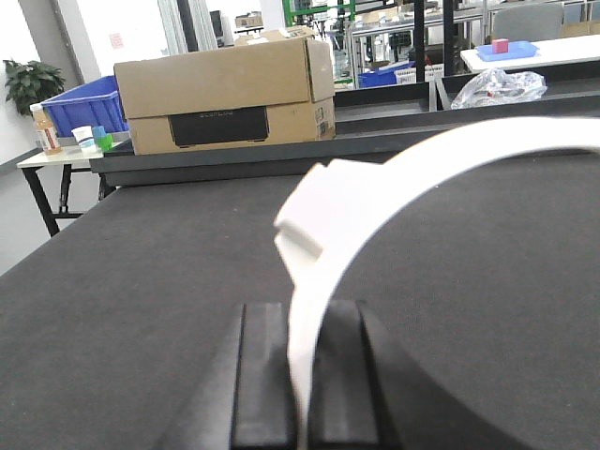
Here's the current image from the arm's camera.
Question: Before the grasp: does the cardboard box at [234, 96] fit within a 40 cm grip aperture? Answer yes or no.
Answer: Yes

